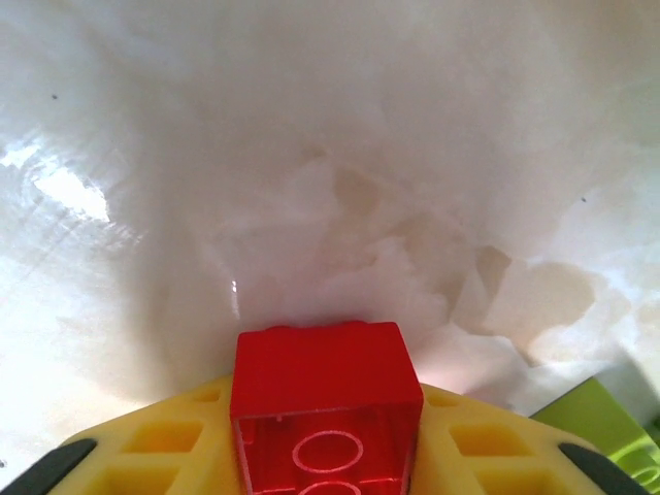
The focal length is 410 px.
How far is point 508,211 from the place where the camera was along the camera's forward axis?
0.265ft

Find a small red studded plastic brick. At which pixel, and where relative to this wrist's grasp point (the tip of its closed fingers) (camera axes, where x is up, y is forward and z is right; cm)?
[325,383], offset (1.0, -2.1, 0.0)

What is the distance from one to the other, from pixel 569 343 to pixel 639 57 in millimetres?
70

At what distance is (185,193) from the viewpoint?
67mm

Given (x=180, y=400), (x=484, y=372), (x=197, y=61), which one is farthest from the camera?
(x=484, y=372)

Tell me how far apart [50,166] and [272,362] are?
49 millimetres

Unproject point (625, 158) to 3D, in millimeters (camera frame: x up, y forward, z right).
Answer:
(18, 79, 60)

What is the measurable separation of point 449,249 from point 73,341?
0.253 ft

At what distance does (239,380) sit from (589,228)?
7.9 centimetres

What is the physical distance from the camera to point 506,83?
2.64 inches

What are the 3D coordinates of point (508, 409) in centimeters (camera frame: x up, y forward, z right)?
(-4.7, 11.8, 5.4)

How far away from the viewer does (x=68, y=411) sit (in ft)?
0.289

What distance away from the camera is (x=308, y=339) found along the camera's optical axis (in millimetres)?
82

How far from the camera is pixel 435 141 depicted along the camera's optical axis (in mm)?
70

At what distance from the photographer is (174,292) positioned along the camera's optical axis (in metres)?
0.077

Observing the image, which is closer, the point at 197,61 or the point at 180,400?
the point at 197,61

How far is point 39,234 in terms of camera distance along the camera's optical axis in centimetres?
6.7

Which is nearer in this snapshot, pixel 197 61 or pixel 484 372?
pixel 197 61
